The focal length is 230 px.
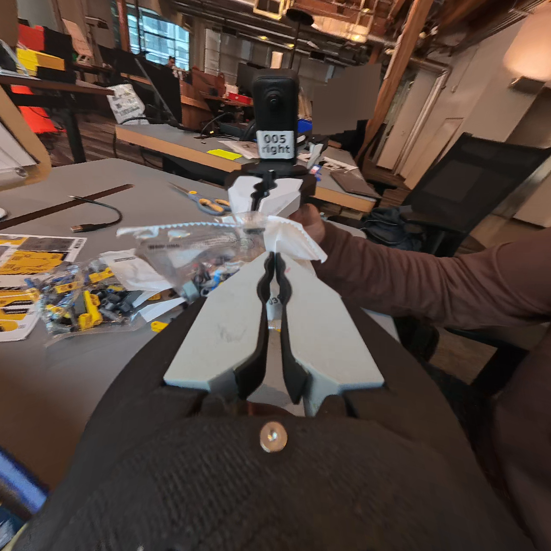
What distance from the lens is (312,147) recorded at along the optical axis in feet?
2.710

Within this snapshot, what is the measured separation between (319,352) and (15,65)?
7.423 ft

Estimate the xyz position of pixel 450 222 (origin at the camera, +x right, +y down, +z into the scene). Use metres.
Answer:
(0.770, -0.234, 1.018)

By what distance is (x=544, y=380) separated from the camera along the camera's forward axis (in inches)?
10.00

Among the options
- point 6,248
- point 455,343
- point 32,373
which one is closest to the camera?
point 32,373

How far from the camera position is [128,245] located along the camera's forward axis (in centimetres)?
36.1

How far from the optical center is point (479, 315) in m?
0.319

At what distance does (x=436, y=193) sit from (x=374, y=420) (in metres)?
1.410

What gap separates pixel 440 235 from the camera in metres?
0.877

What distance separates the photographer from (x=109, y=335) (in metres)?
0.236

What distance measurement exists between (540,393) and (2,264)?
634mm

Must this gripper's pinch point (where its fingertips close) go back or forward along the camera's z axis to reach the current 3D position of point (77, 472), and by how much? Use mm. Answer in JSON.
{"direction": "back", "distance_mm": 105}

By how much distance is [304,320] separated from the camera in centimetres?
8.5

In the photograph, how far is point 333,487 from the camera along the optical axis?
43 millimetres

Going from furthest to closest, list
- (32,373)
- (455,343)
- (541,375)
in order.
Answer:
(455,343) > (541,375) > (32,373)

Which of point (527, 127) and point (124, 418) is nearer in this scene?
point (124, 418)

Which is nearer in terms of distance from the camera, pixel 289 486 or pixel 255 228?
pixel 289 486

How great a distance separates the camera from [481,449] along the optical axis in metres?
0.294

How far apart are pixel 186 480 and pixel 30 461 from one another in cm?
20.1

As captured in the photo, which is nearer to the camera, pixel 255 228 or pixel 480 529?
pixel 480 529

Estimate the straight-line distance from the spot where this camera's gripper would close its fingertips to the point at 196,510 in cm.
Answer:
12.6

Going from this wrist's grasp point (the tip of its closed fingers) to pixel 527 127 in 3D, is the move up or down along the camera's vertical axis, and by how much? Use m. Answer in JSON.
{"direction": "up", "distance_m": 2.799}

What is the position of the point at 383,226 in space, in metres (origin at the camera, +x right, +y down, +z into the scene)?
(0.499, -0.227, 1.071)

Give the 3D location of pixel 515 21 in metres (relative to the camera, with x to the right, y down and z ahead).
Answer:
(4.024, -4.250, 3.875)

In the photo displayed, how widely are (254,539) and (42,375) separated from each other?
25.2 cm

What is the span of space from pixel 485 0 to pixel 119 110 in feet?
19.697

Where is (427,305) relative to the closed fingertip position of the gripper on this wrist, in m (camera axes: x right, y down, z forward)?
(0.215, 0.058, 0.175)
